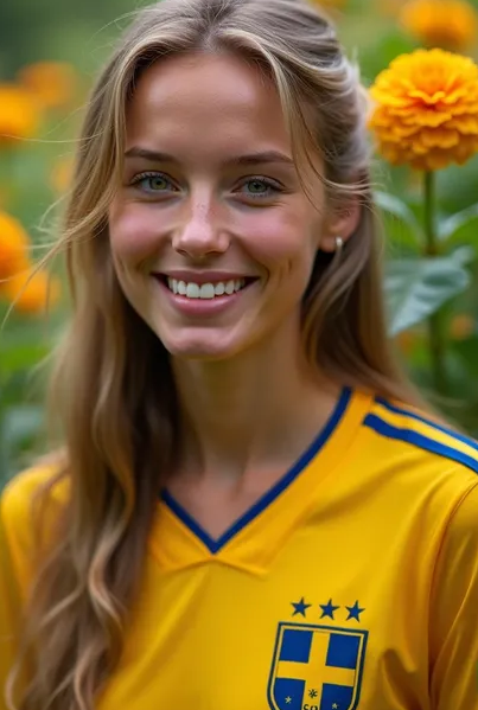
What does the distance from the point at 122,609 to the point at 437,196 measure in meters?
0.84

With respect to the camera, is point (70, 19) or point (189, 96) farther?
point (70, 19)

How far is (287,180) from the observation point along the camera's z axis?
139 cm

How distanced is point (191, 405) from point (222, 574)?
8.9 inches

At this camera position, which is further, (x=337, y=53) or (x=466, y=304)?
(x=466, y=304)

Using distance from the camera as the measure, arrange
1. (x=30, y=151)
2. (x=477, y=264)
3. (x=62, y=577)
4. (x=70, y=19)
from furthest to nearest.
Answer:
(x=70, y=19)
(x=30, y=151)
(x=477, y=264)
(x=62, y=577)

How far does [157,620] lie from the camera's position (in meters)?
1.48

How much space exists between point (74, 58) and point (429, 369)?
7.40 feet

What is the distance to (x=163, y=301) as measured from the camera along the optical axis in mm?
1427

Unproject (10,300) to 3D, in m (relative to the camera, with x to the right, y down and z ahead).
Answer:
(-0.39, -0.09, 2.28)

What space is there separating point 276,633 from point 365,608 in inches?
3.9

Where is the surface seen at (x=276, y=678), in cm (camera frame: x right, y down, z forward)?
(4, 34, 138)

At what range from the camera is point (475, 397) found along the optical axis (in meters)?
1.84

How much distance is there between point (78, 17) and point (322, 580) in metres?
4.88

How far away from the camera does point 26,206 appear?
2753mm

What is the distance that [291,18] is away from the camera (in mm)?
1441

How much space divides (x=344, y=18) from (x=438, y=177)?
0.72m

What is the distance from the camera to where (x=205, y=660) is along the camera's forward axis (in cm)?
142

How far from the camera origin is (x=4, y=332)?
8.63 ft

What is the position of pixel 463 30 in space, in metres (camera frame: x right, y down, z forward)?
(0.36, -0.52, 2.12)

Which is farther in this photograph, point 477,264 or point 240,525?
point 477,264

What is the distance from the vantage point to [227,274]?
1383 millimetres

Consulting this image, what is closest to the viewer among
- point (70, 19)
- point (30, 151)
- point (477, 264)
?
point (477, 264)
